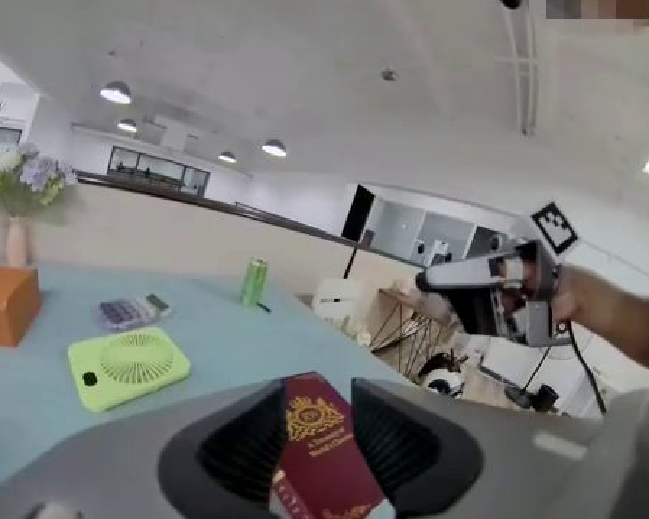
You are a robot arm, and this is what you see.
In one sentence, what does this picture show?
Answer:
It shows a black-fingered gripper holding a maroon item with gold lettering next to a blue table with several small objects on it.
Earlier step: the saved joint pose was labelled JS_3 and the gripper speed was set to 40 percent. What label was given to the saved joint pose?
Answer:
JS_3
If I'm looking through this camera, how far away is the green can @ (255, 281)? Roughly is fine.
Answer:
2ft.
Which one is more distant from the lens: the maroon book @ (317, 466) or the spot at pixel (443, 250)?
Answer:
The spot at pixel (443, 250).
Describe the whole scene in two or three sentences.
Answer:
A gripper with black ribbed fingers holds a maroon, book-like item with gold decoration beside a light blue tabletop. On the table are a green can, a lime green object with a round slotted pattern, a small calculator-like item, an orange-brown box and a vase of flowers. Behind it is a bright room with hanging lamps, and on the right a hand holds another device with a black-and-white square marker.
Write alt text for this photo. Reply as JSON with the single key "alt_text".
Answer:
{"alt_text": "Gripper holding a maroon and gold book-like item near a light blue table in a bright white room"}
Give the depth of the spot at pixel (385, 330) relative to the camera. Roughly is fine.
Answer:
6ft.
